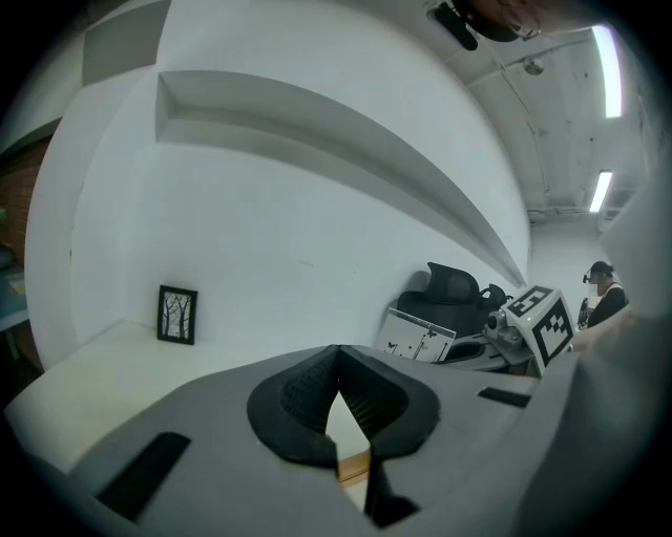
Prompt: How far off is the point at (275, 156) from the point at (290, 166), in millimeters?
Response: About 56 mm.

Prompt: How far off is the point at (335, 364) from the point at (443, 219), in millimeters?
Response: About 958 mm.

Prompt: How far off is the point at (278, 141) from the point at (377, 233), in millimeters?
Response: About 471 mm.

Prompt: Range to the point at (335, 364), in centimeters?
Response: About 10.1 cm.

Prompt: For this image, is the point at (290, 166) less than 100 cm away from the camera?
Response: Yep.

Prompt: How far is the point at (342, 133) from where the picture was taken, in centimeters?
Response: About 43.7 cm.

